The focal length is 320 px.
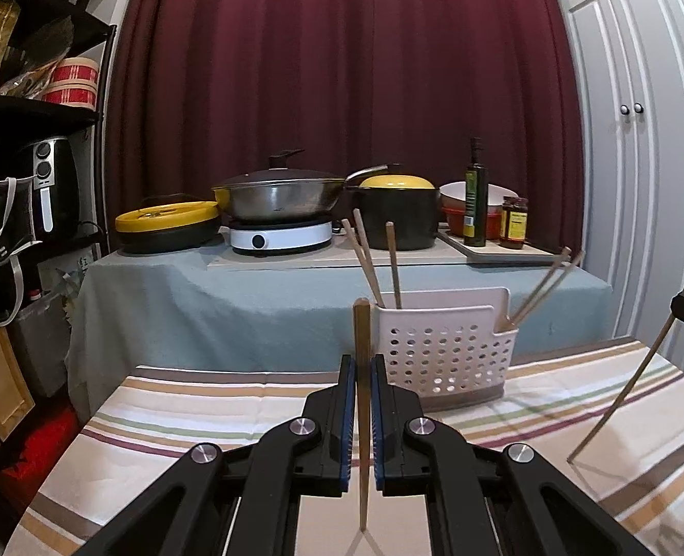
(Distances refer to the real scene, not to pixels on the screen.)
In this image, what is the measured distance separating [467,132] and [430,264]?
25.26 inches

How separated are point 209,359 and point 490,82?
1.246 m

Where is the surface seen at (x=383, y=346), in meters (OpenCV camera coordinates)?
(0.048, 0.080, 0.361)

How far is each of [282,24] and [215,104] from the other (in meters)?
0.392

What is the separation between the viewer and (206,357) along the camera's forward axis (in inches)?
23.95

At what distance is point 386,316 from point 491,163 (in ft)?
3.112

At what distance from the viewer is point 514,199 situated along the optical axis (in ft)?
2.216

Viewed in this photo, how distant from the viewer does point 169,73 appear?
2.860 feet

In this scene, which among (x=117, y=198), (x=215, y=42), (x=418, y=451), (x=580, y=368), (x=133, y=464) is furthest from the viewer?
(x=117, y=198)

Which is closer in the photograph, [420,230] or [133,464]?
[133,464]

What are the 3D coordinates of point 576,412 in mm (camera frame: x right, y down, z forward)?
(325, 187, 322)

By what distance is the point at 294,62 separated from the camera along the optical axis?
0.920m

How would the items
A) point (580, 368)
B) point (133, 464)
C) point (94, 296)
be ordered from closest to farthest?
point (133, 464), point (580, 368), point (94, 296)

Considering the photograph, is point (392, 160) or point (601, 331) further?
point (392, 160)

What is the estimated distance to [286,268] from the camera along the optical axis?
0.653m

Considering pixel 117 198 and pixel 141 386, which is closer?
pixel 141 386

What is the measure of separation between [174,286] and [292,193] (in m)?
0.314

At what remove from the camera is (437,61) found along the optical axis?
0.905m

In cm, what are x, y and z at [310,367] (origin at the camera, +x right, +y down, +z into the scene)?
(-6.3, 17.6, 60.5)

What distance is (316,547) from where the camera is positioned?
0.657 ft

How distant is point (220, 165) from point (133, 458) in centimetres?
96.0

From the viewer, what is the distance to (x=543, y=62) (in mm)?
764

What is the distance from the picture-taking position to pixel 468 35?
0.855 m
